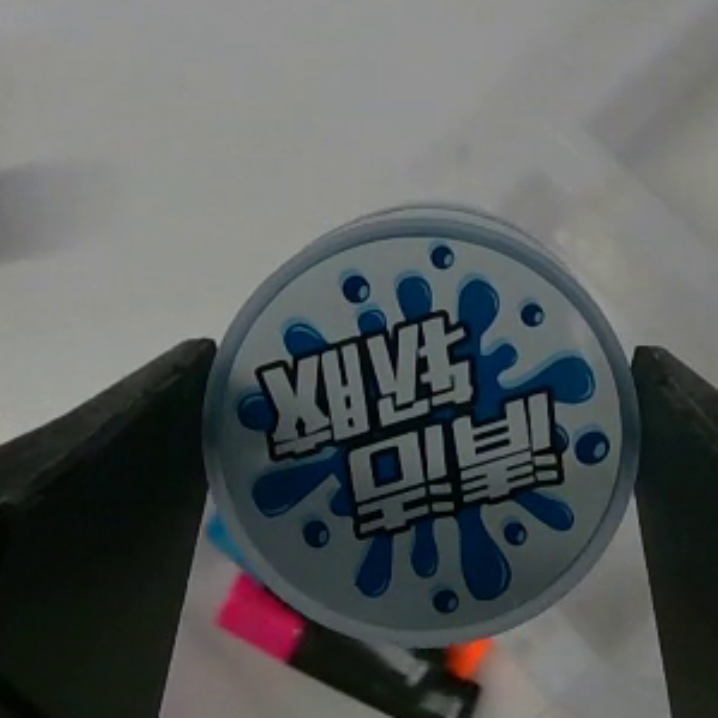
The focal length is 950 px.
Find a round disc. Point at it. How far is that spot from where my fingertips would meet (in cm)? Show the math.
Where the fingertips would meet: at (421, 369), depth: about 14.9 cm
Round disc: at (421, 419), depth: about 13.6 cm
Ahead = object depth - fingertip depth = 13.6 - 14.9 = -1.3 cm
Right of the fingertips: about 0.1 cm
Down from the fingertips: about 0.6 cm
Distance = sqrt(ahead^2 + right^2 + down^2) = sqrt((-1.3)^2 + 0.1^2 + 0.6^2) = 1.4 cm
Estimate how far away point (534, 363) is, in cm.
13.5
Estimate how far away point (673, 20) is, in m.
0.347
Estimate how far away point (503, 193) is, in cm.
33.5
